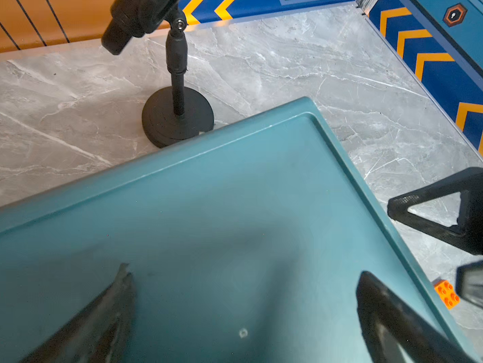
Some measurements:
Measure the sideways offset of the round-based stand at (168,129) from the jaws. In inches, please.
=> 4.9 inches to the left
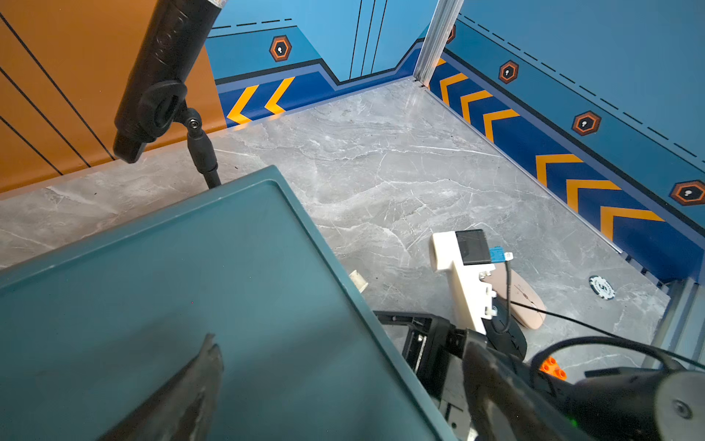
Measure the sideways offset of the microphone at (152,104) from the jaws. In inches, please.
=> 6.2 inches to the left
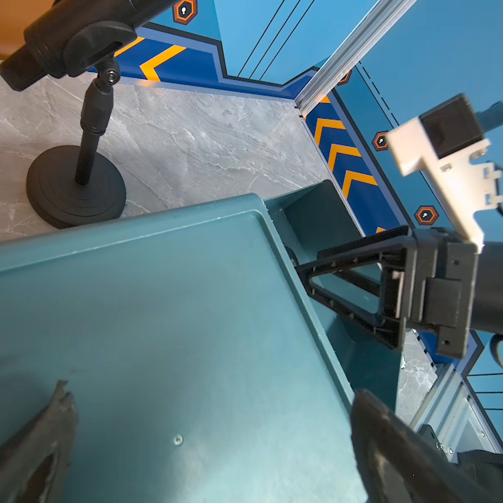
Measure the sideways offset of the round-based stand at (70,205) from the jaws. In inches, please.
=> 6.8 inches to the left
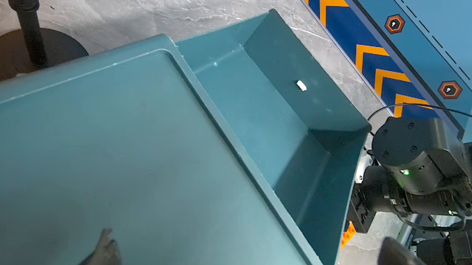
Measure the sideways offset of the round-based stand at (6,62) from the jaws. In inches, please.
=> 11.6 inches to the left
